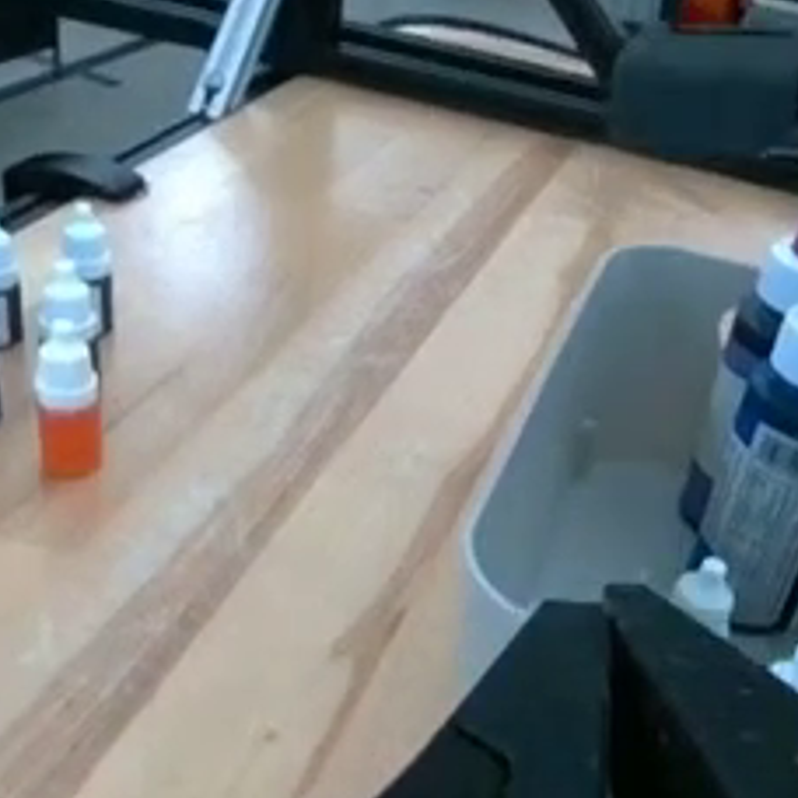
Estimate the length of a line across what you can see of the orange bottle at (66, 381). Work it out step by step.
Real span ≈ 4.8 cm
Edges: (62, 320), (74, 477)
Span in the image = sqrt((74 - 62)^2 + (477 - 320)^2) = 157 px
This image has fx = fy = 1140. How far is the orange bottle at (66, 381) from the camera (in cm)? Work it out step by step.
Distance = focal length * real span / span in the image = 1140 * 4.8 / 157 = 34.9 cm
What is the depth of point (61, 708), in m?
0.275
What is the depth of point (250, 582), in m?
0.322
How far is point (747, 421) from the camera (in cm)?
30.9
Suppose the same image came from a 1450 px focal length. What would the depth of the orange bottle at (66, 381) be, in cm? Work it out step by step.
Distance = focal length * real span / span in the image = 1450 * 4.8 / 157 = 44.3 cm
